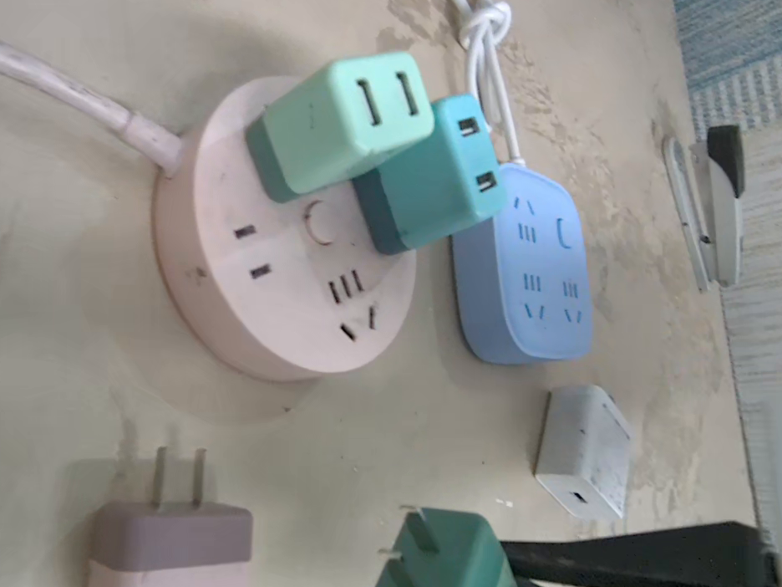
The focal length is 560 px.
<question>Suppose we store range-from-camera for the mint plug seen at (338,126) and the white charger. Which gets the maximum of the two ranges, the white charger or the mint plug seen at (338,126)?
1) the mint plug
2) the white charger</question>
<answer>2) the white charger</answer>
<question>Where, right or left, would the white charger be in a top-bottom flipped copy of the picture?
1) right
2) left</question>
<answer>1) right</answer>
<question>In the camera's view, which way would the white charger need to slide to line up with the teal plug seen at (433,191): left or right?
1) right
2) left</question>
<answer>2) left</answer>
<question>In a depth visualization where nearer surfaces are drawn brighter, which would appear brighter, the white charger or the teal plug seen at (433,191)?
1) the teal plug
2) the white charger</question>
<answer>1) the teal plug</answer>
